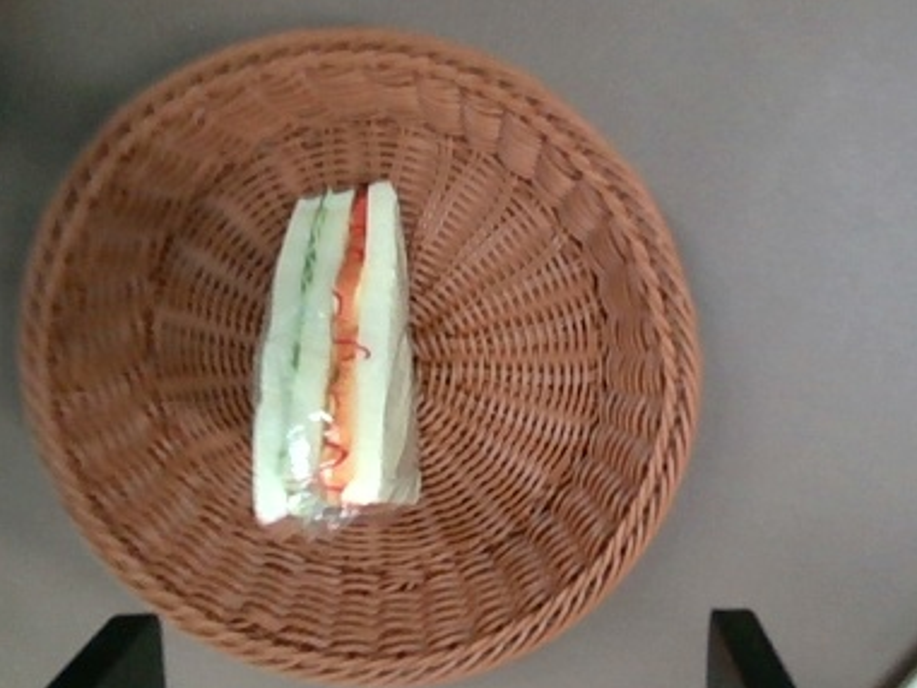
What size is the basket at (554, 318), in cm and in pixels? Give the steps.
True size ≈ 29.1 cm
Edge pixels: (22, 357), (699, 357)
Apparent size = 699 - 22 = 677 px
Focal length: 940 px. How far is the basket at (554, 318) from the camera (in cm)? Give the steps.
Depth = focal length * true size / apparent size = 940 * 29.1 / 677 = 40.4 cm
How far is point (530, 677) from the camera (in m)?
0.490
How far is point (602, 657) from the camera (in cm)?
48.8
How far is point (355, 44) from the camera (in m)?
0.371
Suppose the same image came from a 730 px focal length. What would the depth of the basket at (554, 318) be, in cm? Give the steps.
Depth = focal length * true size / apparent size = 730 * 29.1 / 677 = 31.4 cm
